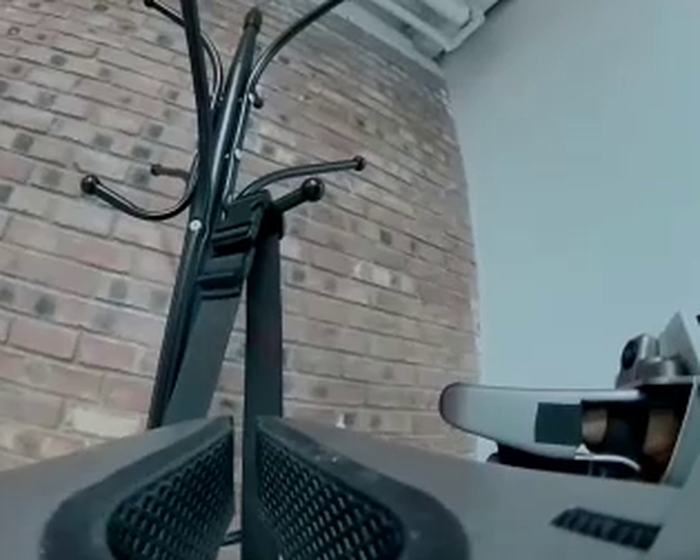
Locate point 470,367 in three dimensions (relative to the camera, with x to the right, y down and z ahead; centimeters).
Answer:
(37.1, 26.5, 104.5)

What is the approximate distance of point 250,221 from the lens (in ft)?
0.847

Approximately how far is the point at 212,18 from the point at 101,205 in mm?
686

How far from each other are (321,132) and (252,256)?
736mm

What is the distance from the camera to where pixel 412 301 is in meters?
0.941

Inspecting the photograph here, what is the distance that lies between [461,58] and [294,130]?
1.099 m

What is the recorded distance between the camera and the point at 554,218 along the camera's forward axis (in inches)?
40.10

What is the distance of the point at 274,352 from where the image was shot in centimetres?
27.1

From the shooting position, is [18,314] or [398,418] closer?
[18,314]

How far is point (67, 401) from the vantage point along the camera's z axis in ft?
1.327

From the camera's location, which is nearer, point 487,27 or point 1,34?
point 1,34

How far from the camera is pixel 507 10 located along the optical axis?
123.7 centimetres

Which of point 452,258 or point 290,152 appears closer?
point 290,152

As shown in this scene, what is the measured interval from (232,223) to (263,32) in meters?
0.941

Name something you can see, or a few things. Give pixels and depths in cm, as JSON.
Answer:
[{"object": "coat rack", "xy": [214, 181], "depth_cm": 32.0}]

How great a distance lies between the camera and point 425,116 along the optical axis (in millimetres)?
1249

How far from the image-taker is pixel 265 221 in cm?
28.0

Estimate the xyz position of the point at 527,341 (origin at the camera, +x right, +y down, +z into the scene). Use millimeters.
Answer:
(529, 180, 1000)
